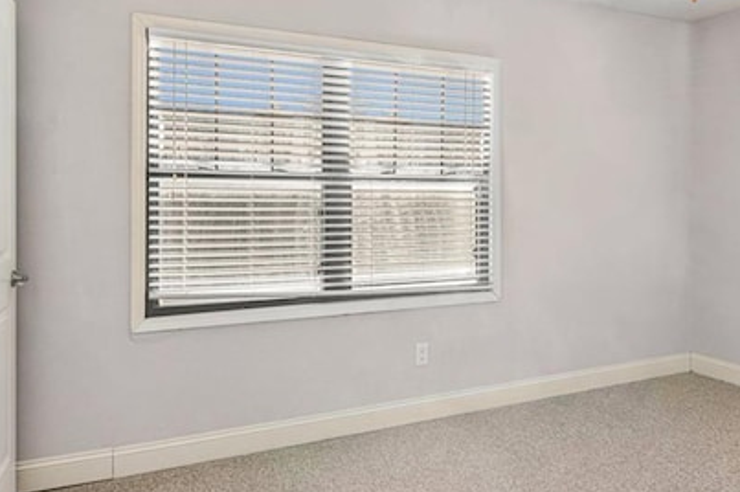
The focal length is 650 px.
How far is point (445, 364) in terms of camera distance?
12.4 ft

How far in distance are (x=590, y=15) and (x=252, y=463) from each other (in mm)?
3287

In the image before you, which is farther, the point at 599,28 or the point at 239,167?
the point at 599,28

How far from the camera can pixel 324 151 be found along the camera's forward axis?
3.46 metres

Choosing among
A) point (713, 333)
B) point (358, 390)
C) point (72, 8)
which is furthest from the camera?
point (713, 333)

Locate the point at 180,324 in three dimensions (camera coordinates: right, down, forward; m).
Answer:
(-0.87, 0.36, 3.23)

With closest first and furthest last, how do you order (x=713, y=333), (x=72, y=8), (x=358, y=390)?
(x=72, y=8) < (x=358, y=390) < (x=713, y=333)

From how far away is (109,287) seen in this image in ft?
10.2

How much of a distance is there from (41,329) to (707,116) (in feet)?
13.6

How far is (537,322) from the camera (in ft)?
13.1

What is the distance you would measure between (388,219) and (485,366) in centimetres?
107

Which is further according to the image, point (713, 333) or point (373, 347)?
point (713, 333)

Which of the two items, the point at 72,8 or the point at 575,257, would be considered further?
the point at 575,257

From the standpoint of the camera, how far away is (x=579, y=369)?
413cm

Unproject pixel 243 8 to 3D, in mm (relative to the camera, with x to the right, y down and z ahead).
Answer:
(-616, -1175, 3241)

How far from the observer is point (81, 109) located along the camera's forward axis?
303 centimetres

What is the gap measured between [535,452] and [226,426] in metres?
1.50

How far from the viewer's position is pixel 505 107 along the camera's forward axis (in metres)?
3.82

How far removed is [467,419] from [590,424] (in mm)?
677

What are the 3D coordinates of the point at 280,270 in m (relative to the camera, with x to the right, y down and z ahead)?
(-0.44, 0.12, 3.42)

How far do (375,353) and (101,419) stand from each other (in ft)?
4.33

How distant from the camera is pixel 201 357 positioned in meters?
3.29

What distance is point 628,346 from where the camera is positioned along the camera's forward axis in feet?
14.0
